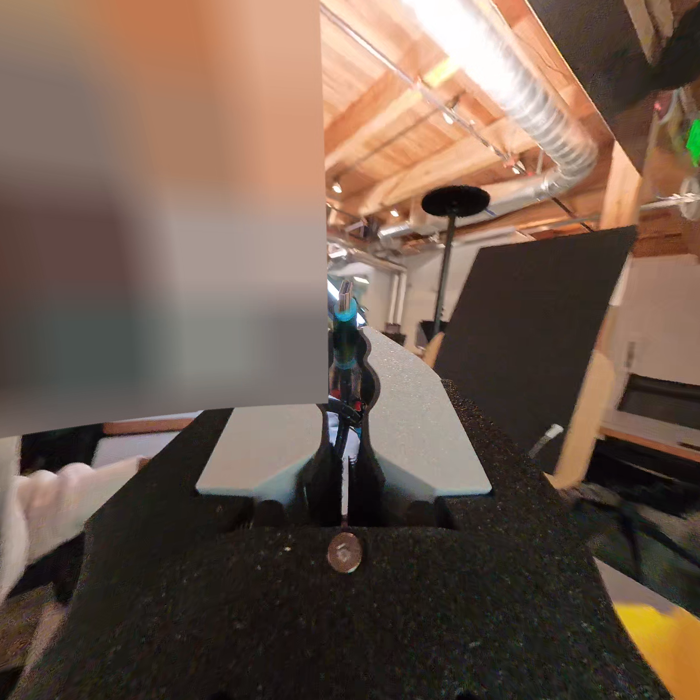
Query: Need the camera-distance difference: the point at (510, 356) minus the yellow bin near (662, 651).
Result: ~25.0 centimetres
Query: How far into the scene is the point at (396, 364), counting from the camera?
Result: ~10.3 centimetres
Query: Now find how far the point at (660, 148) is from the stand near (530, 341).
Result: ~327.4 centimetres
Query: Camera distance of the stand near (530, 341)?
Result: ~54.0 centimetres
